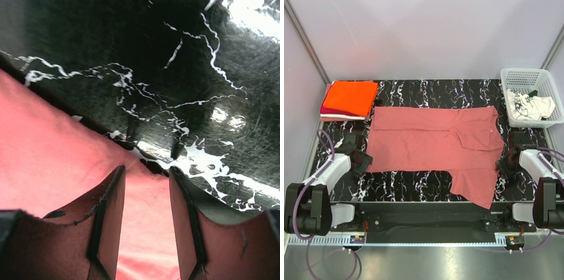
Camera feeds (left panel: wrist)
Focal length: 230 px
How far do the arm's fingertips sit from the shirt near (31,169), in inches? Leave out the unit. 3.6
